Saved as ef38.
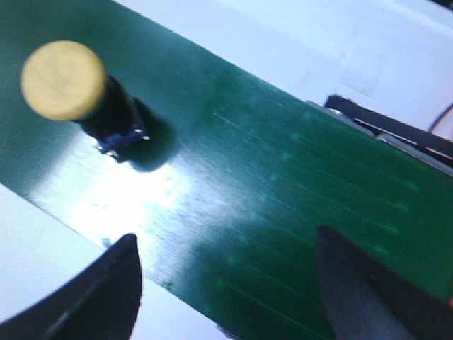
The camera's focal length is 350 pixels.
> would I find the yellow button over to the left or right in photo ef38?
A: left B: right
A
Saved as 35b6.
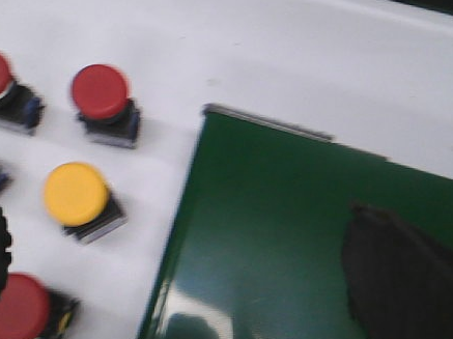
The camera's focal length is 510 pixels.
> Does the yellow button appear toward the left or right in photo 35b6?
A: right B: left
B
